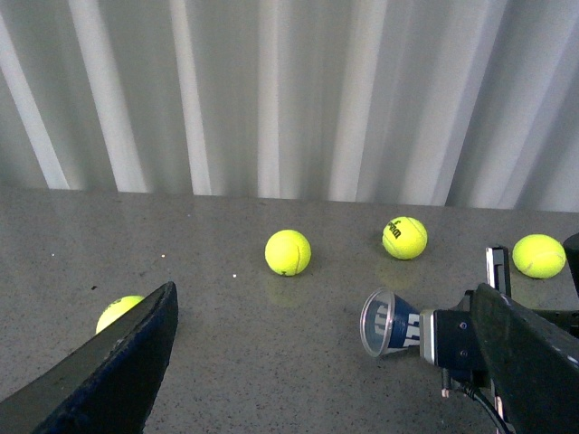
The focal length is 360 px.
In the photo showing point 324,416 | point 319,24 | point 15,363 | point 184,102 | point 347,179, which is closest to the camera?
point 324,416

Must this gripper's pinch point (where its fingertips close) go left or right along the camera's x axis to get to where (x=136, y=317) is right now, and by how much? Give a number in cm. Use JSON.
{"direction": "left", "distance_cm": 4.4}

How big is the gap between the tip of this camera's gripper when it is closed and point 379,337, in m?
0.302

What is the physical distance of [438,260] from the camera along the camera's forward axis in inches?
23.10

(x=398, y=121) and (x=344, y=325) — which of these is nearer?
(x=344, y=325)

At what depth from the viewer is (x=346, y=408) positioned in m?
0.364

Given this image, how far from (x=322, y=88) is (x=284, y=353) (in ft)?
1.508

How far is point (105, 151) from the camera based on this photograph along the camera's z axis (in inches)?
28.90

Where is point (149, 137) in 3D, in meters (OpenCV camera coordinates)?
(-0.275, -0.167, 0.709)

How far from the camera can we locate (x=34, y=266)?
0.539 metres

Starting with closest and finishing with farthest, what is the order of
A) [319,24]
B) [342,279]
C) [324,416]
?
[324,416], [342,279], [319,24]

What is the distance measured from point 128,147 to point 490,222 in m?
0.722

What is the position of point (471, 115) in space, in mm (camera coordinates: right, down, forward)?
(340, -200, 669)

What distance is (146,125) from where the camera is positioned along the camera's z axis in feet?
2.278

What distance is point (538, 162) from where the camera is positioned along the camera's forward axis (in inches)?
27.20

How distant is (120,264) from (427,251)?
494 mm

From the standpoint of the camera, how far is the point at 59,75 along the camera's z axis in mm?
658

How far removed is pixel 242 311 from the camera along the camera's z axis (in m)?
0.475

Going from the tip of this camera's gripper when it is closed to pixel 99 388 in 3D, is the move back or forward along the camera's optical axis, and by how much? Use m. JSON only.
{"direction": "back", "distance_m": 0.036}

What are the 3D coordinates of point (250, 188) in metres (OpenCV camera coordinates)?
(-0.081, -0.071, 0.757)

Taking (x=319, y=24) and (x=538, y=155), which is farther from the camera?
(x=538, y=155)

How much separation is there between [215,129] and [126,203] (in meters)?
0.232

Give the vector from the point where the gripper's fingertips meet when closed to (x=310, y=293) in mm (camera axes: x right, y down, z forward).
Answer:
(22, 79, 407)

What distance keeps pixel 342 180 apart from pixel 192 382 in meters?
0.472

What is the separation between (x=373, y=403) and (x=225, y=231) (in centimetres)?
37.6

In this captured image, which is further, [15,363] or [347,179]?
[347,179]

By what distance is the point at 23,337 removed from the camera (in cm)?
42.4
